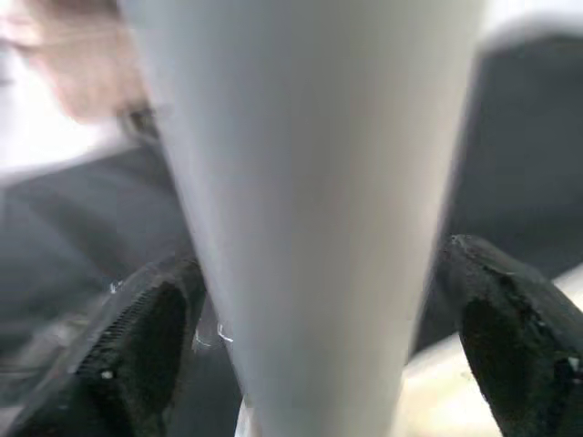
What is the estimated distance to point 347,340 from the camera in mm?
74

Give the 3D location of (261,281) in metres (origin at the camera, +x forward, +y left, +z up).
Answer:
(0.065, 0.005, -0.012)

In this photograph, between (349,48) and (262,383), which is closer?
(349,48)

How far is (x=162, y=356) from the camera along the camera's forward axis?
7.2cm

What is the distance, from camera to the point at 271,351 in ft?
0.244

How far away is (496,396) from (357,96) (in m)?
0.067

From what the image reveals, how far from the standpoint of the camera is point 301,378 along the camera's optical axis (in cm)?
7.8

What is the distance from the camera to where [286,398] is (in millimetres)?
85

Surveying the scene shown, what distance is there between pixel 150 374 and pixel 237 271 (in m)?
0.026

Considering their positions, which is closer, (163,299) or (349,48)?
(349,48)

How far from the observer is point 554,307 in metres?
0.065

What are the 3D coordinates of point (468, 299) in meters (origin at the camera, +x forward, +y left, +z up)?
(0.082, -0.040, -0.019)

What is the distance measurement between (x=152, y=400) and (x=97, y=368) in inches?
0.66

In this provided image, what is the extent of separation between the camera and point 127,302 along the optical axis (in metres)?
0.068

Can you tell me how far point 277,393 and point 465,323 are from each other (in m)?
0.046

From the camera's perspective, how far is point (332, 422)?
0.090m

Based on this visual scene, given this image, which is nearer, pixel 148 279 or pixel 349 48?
pixel 349 48

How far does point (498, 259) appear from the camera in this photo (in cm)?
7.9

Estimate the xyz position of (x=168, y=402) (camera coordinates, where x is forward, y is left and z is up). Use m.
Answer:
(0.075, 0.025, -0.038)

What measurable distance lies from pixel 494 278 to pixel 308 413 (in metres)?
0.052

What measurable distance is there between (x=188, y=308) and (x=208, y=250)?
21 millimetres
